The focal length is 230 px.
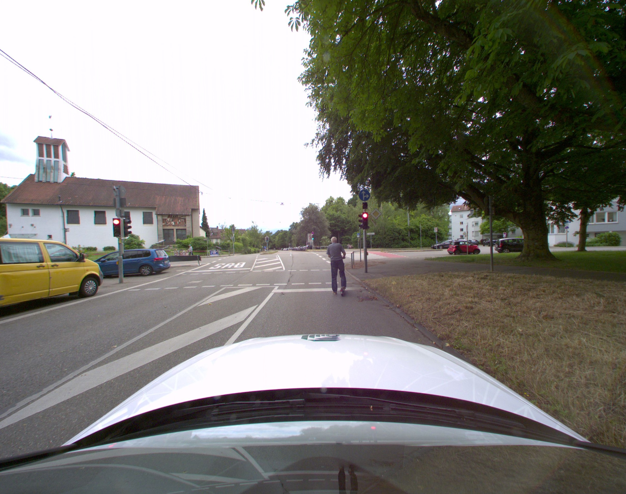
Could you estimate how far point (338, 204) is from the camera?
70472 mm

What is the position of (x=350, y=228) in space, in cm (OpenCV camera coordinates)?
(883, -448, 6244)

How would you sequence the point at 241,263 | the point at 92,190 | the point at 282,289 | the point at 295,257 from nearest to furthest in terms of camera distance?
1. the point at 282,289
2. the point at 241,263
3. the point at 295,257
4. the point at 92,190

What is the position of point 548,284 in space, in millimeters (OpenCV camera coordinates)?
(5482, 901, 5555)

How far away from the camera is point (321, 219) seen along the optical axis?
54142 millimetres

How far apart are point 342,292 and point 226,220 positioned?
257 ft

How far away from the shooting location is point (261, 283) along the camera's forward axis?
957cm

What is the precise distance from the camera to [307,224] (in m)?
52.8

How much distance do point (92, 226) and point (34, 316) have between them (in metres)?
45.0

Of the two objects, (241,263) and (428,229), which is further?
(428,229)

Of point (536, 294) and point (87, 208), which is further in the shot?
point (87, 208)

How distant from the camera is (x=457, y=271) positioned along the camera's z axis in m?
9.27

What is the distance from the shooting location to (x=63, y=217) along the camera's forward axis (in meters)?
37.1

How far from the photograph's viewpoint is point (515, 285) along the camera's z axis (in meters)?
5.79

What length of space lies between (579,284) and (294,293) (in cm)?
706

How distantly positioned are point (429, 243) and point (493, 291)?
1595 inches

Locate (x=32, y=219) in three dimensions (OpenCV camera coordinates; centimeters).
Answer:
(-4321, -397, 3558)

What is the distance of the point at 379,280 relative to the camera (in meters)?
8.36

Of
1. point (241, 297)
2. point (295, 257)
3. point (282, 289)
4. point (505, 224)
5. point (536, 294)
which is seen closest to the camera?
point (536, 294)

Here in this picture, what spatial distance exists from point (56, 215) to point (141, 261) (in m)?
38.7

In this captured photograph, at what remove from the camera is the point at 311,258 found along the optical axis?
22892 millimetres

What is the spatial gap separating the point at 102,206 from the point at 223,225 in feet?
125

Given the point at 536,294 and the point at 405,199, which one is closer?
the point at 536,294
